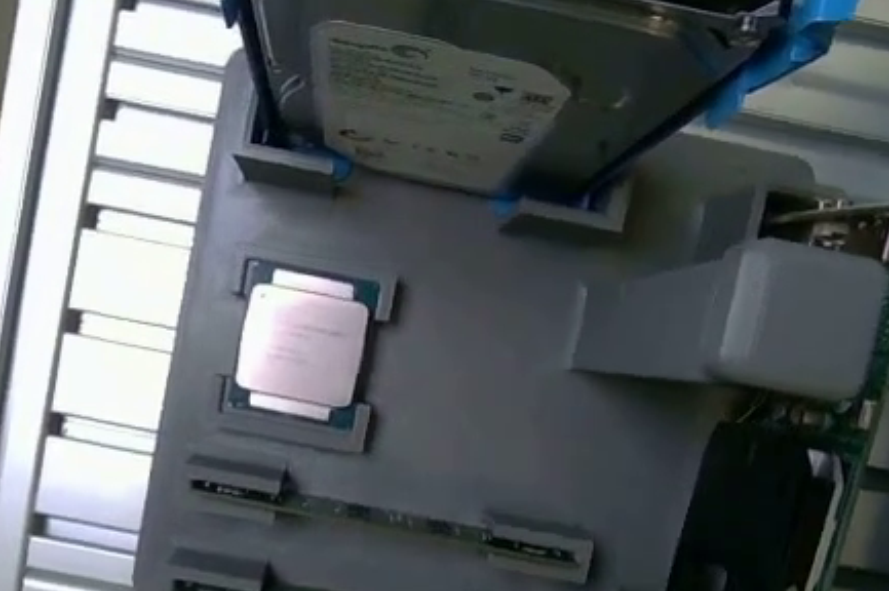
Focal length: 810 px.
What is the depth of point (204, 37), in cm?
29.6
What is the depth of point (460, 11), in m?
0.154
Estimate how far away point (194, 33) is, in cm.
29.6
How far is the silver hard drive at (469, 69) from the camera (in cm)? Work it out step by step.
Actual size ≈ 10.2 cm
Edge pixels: (263, 54), (716, 87)
Size in the image = √((716 - 263)² + (87 - 54)²) = 454 px
Depth = focal length × actual size / size in the image = 810 × 10.2 / 454 = 18.2 cm
